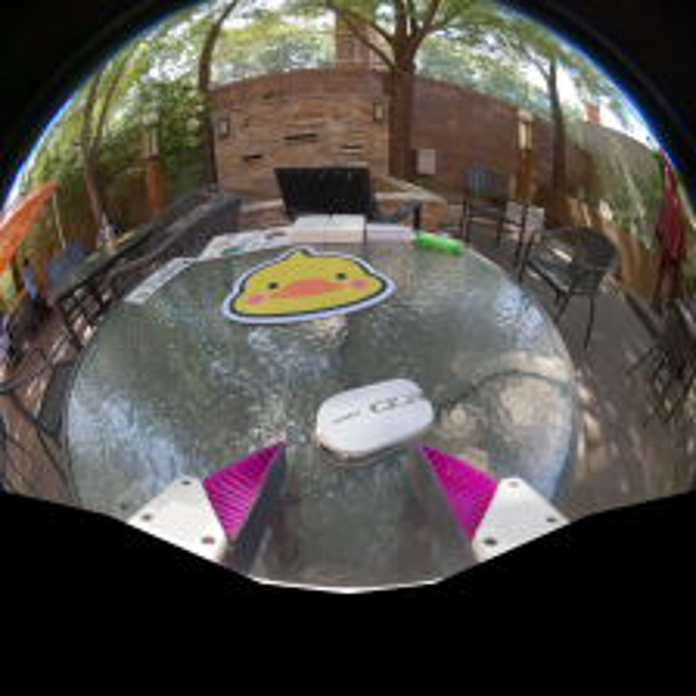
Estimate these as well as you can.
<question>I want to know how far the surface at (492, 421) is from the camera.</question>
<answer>21.7 cm</answer>
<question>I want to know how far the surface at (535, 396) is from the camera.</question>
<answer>23.3 cm</answer>
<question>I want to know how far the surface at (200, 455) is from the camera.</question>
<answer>19.5 cm</answer>
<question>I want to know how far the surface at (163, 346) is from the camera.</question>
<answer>29.9 cm</answer>
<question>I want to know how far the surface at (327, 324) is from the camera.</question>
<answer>32.4 cm</answer>
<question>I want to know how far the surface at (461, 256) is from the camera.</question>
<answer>48.7 cm</answer>
